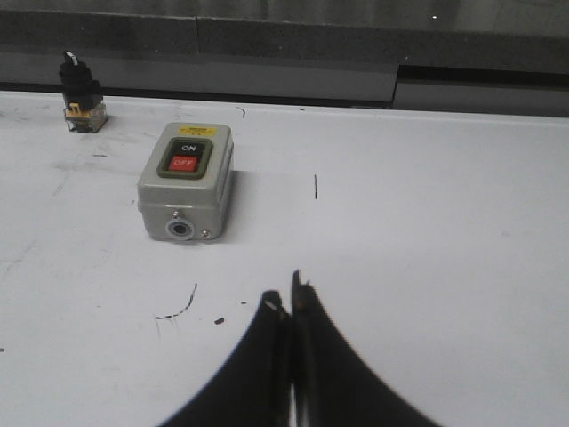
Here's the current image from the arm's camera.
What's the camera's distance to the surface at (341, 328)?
27.5 centimetres
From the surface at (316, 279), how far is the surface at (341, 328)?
4.2 centimetres
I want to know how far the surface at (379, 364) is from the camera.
25.7 centimetres
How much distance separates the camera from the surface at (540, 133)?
48.5 centimetres
